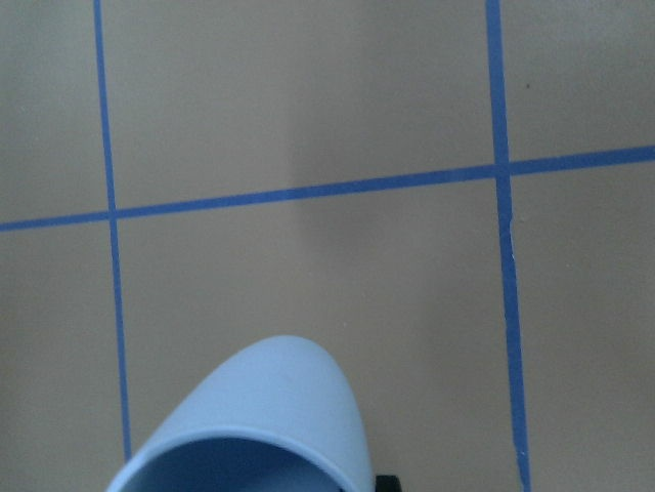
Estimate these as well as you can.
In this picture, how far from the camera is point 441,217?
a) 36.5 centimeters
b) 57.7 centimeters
a
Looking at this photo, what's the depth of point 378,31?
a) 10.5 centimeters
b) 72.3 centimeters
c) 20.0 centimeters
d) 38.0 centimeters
d
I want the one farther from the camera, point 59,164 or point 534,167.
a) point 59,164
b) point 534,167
a
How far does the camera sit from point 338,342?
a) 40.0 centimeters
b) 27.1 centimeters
a
